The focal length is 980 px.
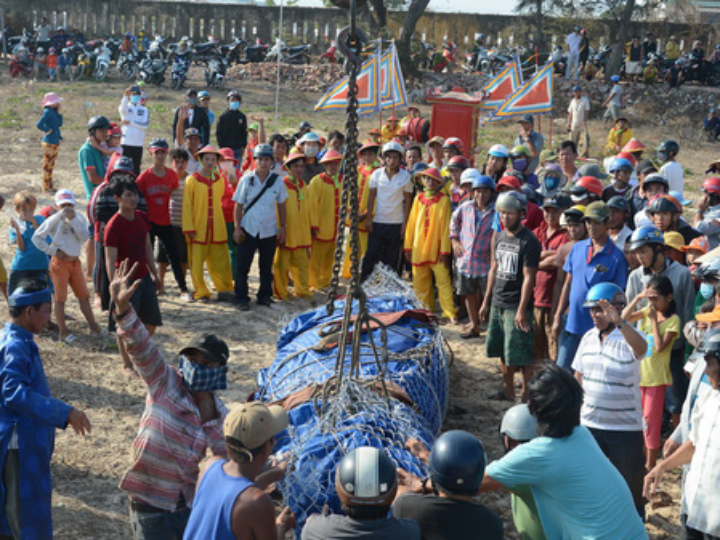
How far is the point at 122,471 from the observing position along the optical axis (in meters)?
6.64

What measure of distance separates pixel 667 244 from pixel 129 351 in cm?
425

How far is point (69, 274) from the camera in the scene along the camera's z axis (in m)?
8.97

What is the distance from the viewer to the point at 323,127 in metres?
22.6

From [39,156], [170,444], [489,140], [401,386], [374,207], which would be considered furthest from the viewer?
[489,140]

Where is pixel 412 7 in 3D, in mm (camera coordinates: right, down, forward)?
(1482, -7344, 27360)

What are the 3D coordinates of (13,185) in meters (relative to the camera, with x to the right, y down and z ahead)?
(-5.47, -1.34, 15.65)

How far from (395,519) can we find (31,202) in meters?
5.97

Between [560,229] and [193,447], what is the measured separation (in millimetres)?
4369

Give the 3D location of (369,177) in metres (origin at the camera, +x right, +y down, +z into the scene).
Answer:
(0.10, -0.98, 10.35)

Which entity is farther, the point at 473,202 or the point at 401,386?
the point at 473,202

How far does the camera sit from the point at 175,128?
1445 centimetres

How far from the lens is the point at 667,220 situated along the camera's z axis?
23.9 ft

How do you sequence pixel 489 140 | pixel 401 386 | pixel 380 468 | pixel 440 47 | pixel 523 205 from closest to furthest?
pixel 380 468 → pixel 401 386 → pixel 523 205 → pixel 489 140 → pixel 440 47

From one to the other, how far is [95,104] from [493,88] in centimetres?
1234

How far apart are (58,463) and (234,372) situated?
2.10 m

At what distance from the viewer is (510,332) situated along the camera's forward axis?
7721 mm

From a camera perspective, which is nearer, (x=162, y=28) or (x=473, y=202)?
(x=473, y=202)

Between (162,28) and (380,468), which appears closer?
(380,468)

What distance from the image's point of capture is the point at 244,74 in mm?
29354

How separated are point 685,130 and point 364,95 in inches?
531

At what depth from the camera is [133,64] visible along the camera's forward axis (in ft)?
91.1

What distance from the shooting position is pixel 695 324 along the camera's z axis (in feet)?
17.2
